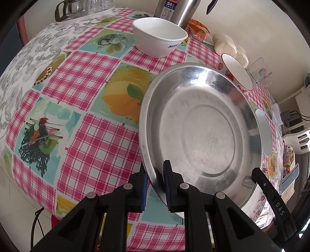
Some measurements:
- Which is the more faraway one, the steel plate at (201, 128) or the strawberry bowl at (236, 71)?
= strawberry bowl
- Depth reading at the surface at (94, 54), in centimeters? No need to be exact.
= 18
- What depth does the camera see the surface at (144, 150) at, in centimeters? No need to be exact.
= 10
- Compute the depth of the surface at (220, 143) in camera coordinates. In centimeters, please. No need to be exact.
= 17
